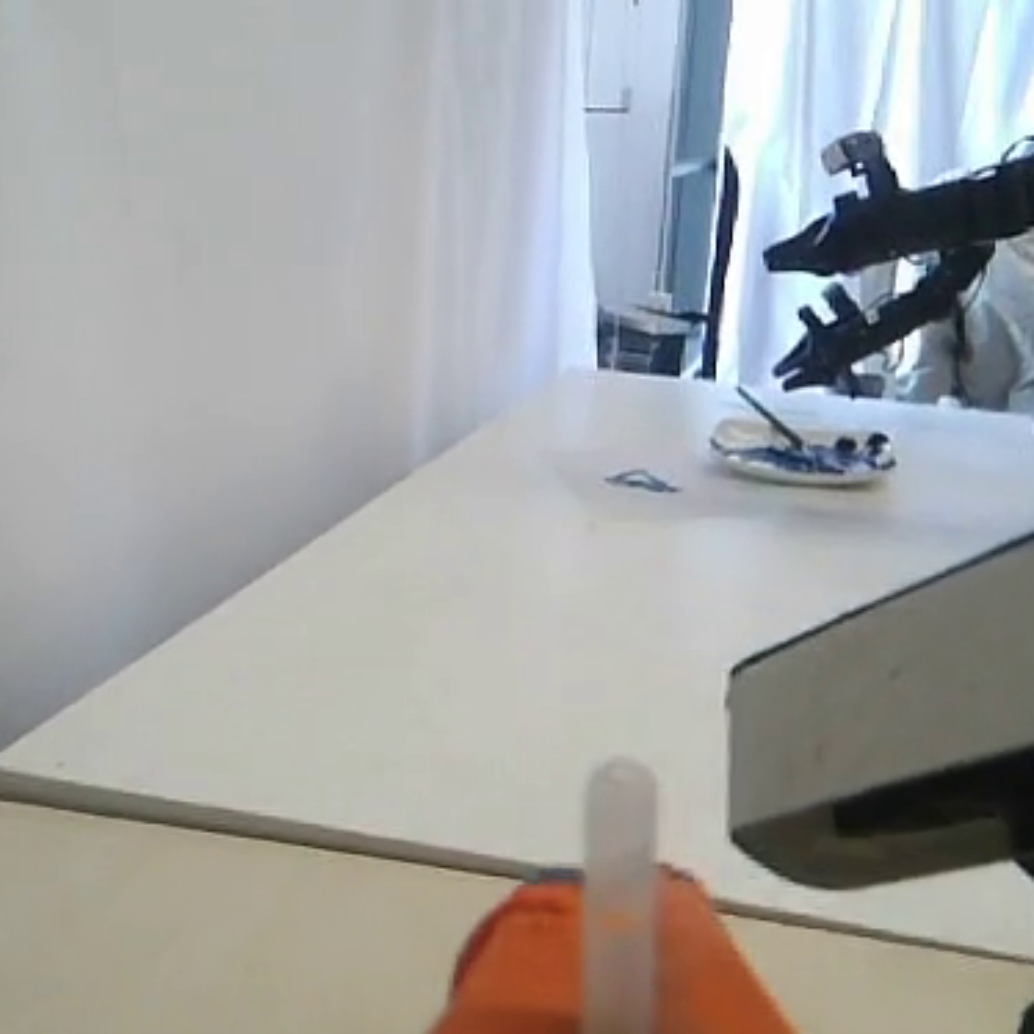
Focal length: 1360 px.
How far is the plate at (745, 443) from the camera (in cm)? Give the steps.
Actual span ≈ 24.1 cm
Opposite edges: (710, 444), (894, 467)
Span in pixels = sqrt((894 - 710)^2 + (467 - 444)^2) = 185 px
Distance from the camera = focal length * actual span / span in pixels = 1360 * 24.1 / 185 = 177.2 cm
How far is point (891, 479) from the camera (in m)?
1.750
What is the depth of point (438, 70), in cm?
164.3
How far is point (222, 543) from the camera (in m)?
1.298
